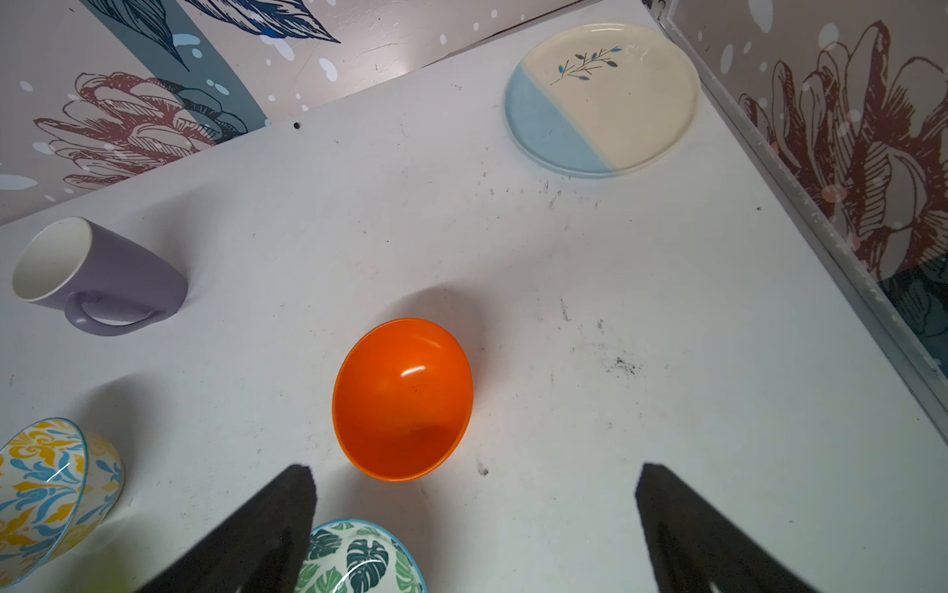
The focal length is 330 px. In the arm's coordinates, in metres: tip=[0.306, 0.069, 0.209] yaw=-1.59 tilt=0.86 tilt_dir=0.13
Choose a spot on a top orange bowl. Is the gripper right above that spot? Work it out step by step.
Top orange bowl: at (403, 394)
Going straight down, the gripper lands at: (516, 454)
Gap right in the image ≈ -0.098 m
Gap up in the image ≈ 0.045 m
Image right, in the arm's axes = (cos(yaw), sin(yaw)) = (cos(-1.59), sin(-1.59)) = (-0.019, -1.000)
Image up, in the arm's axes = (-sin(yaw), cos(yaw)) = (1.000, -0.019)
Move = gap right × image right + gap up × image up = -0.098 × (-0.019, -1.000) + 0.045 × (1.000, -0.019) = (0.047, 0.097) m
Target = tip + move = (0.306, 0.069) + (0.047, 0.097) = (0.353, 0.166) m
Length of the move = √(0.047² + 0.097²) = 0.108 m
Lined up (within 0.02 m)? 0.108 ≥ 0.02, so no
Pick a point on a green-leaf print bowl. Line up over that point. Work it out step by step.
Green-leaf print bowl: at (357, 559)
Going straight down, the gripper lands at: (516, 454)
Gap right in the image ≈ -0.126 m
Gap up in the image ≈ -0.071 m
Image right, in the arm's axes = (cos(yaw), sin(yaw)) = (cos(-1.59), sin(-1.59)) = (-0.019, -1.000)
Image up, in the arm's axes = (-sin(yaw), cos(yaw)) = (1.000, -0.019)
Move = gap right × image right + gap up × image up = -0.126 × (-0.019, -1.000) + (-0.071) × (1.000, -0.019) = (-0.069, 0.127) m
Target = tip + move = (0.306, 0.069) + (-0.069, 0.127) = (0.237, 0.196) m
Length of the move = √((-0.069)² + 0.127²) = 0.145 m
Lined up to begin with (within 0.02 m)? 0.145 ≥ 0.02, so no
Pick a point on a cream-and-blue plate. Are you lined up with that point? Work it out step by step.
Cream-and-blue plate: at (600, 102)
Going straight down, the gripper lands at: (516, 454)
Gap right in the image ≈ 0.109 m
Gap up in the image ≈ 0.342 m
Image right, in the arm's axes = (cos(yaw), sin(yaw)) = (cos(-1.59), sin(-1.59)) = (-0.019, -1.000)
Image up, in the arm's axes = (-sin(yaw), cos(yaw)) = (1.000, -0.019)
Move = gap right × image right + gap up × image up = 0.109 × (-0.019, -1.000) + 0.342 × (1.000, -0.019) = (0.340, -0.115) m
Target = tip + move = (0.306, 0.069) + (0.340, -0.115) = (0.646, -0.046) m
Length of the move = √(0.340² + (-0.115)²) = 0.359 m
Lined up (within 0.02 m)? 0.359 ≥ 0.02, so no
